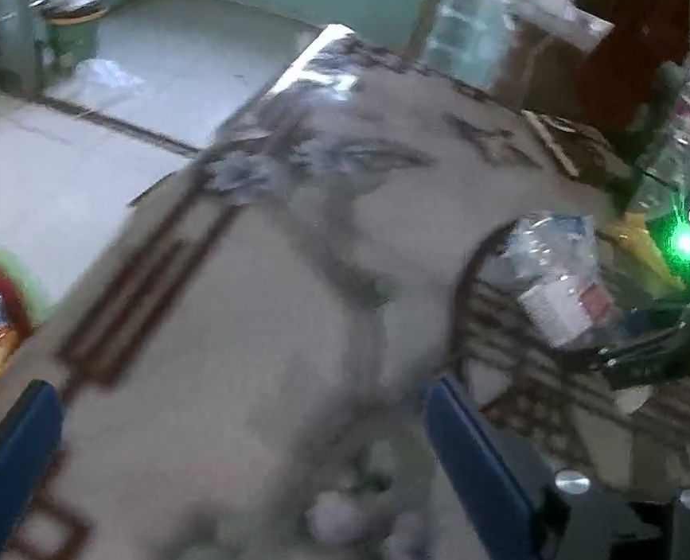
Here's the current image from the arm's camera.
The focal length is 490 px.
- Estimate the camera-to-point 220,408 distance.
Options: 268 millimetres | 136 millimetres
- 268 millimetres
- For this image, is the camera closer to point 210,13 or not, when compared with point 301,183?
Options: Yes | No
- No
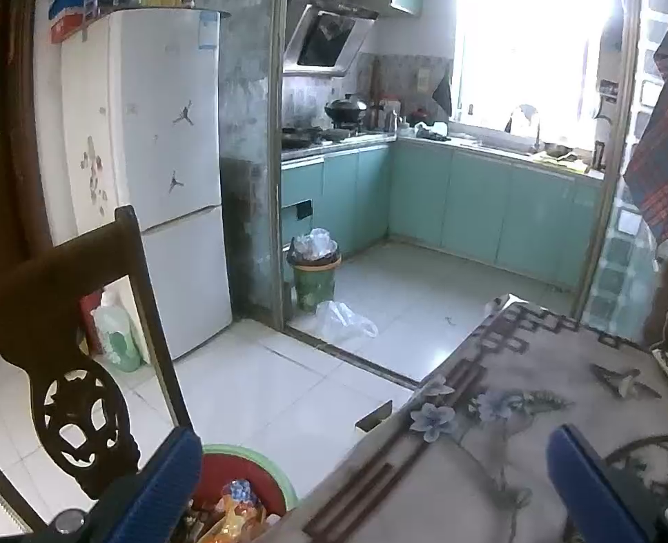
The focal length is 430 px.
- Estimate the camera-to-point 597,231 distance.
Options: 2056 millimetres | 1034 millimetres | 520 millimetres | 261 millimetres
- 1034 millimetres
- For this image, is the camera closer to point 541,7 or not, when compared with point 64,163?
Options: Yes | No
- No
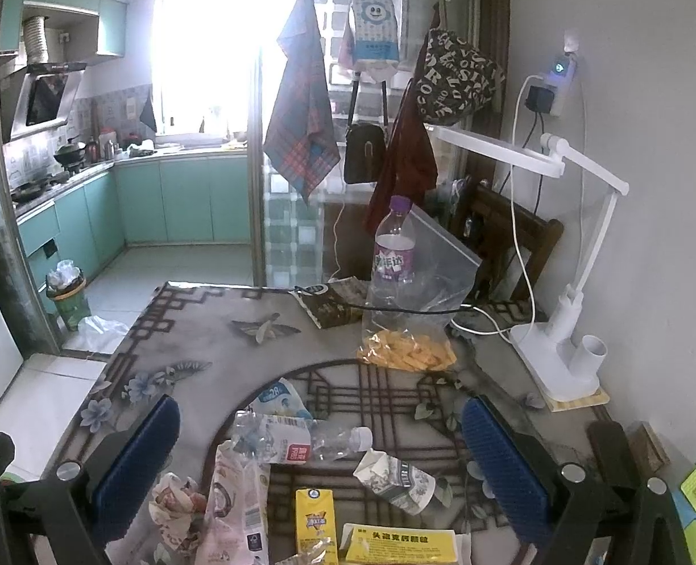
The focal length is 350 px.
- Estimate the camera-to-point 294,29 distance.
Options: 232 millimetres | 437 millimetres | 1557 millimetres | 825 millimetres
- 825 millimetres
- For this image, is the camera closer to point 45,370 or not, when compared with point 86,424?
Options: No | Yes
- No
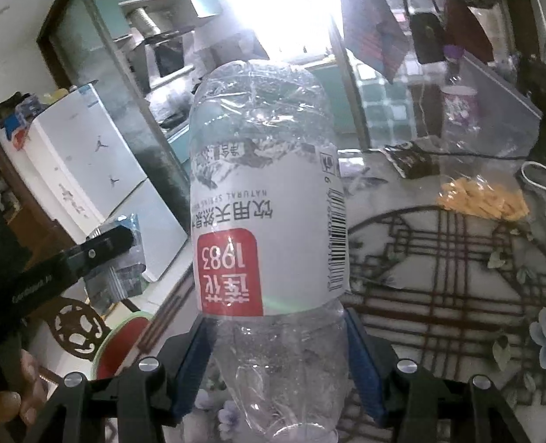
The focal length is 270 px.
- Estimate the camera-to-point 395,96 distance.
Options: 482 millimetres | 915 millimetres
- 915 millimetres
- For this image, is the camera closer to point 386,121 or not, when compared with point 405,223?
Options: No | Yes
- No
